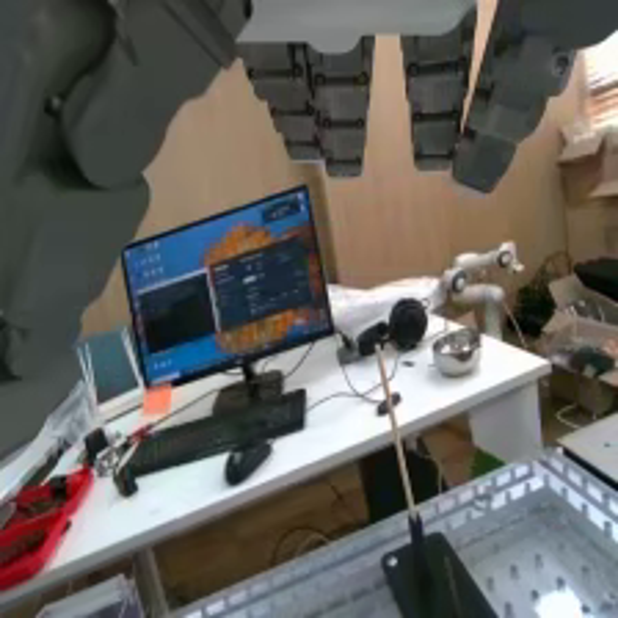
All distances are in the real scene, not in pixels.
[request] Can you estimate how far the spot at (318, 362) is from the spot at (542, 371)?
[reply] 2.0 ft.
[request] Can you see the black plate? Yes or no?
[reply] Yes.
